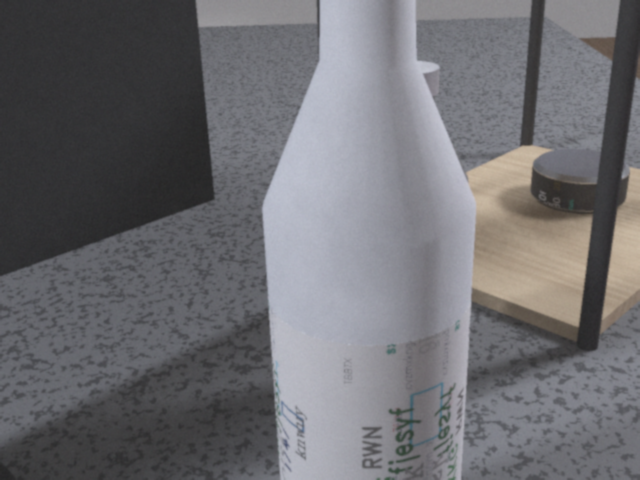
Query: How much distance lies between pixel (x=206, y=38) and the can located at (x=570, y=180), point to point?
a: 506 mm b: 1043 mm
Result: b
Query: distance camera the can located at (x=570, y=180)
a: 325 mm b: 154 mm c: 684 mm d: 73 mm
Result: c
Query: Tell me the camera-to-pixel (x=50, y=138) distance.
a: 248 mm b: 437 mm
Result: b
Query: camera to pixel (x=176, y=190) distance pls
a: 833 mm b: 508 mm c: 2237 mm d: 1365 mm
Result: b
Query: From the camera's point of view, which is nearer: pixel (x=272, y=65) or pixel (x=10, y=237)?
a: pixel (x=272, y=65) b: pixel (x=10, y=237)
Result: b
